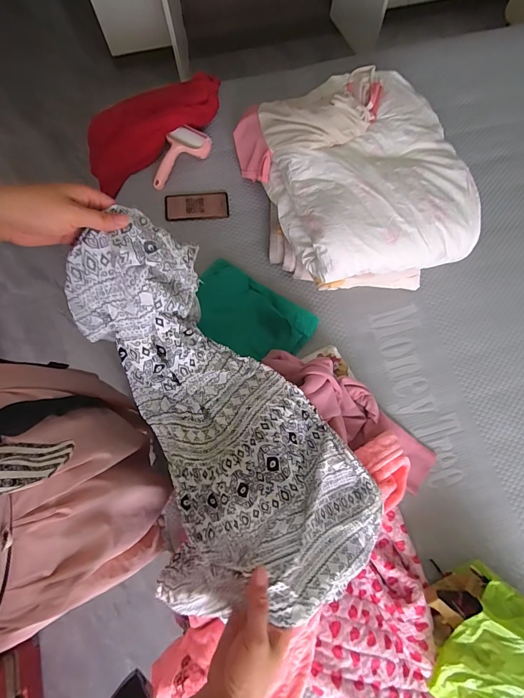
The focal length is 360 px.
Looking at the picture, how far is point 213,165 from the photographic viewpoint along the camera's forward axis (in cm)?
93.7

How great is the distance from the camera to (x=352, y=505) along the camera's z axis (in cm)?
56.2

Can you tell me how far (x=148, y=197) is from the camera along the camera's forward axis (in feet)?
2.94

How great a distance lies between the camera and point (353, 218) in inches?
27.25

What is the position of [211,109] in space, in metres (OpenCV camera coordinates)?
(-0.129, -0.618, 0.934)

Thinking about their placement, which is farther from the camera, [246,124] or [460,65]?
[460,65]

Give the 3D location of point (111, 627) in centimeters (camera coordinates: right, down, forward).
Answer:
(-47.1, 87.1, 113.5)

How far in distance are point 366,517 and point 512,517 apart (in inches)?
15.01

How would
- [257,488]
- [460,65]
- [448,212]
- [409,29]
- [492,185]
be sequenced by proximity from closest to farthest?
[257,488] → [448,212] → [492,185] → [460,65] → [409,29]

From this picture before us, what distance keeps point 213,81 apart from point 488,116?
753mm

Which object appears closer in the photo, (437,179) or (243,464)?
(243,464)

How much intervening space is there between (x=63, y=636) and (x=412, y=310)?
1427 millimetres

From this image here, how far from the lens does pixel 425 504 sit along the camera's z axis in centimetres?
72.9

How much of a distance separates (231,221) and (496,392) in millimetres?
727

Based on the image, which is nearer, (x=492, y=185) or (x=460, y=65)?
(x=492, y=185)

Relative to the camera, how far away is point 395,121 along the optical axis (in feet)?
2.56

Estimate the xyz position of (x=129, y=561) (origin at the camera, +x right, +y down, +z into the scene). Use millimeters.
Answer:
(-200, 321, 549)

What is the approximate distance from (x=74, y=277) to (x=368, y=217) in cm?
53.2

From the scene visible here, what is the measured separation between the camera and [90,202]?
0.38 metres

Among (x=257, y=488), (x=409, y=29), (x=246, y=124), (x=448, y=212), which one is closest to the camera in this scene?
(x=257, y=488)

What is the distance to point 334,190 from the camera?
71.5cm

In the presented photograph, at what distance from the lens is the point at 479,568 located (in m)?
0.65

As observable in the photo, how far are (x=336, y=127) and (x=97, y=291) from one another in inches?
23.29
